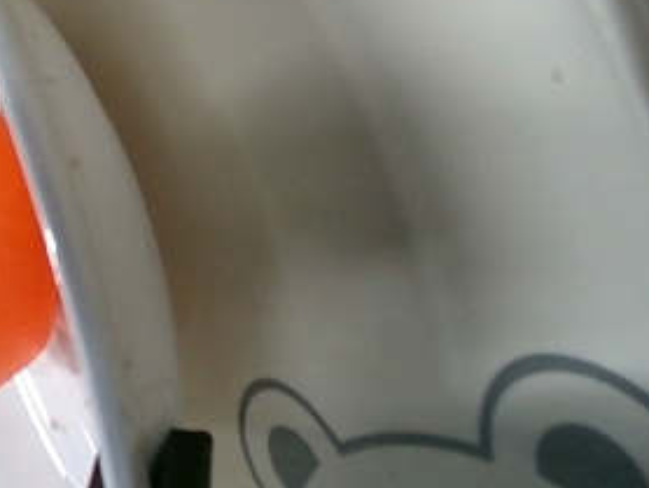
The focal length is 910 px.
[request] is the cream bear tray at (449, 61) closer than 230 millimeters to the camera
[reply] Yes
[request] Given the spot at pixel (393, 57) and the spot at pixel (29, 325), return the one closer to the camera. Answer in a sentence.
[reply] The spot at pixel (393, 57) is the nearer one.
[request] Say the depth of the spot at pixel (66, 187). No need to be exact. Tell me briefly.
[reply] 116 millimeters, roughly.
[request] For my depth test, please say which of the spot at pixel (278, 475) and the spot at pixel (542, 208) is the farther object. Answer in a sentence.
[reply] I'd go with the spot at pixel (278, 475).
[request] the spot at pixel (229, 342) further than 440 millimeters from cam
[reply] No
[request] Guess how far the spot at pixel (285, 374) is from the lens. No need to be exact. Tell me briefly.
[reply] Approximately 167 millimeters.
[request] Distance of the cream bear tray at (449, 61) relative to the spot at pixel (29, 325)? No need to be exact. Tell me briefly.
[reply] About 103 millimeters, straight-line.
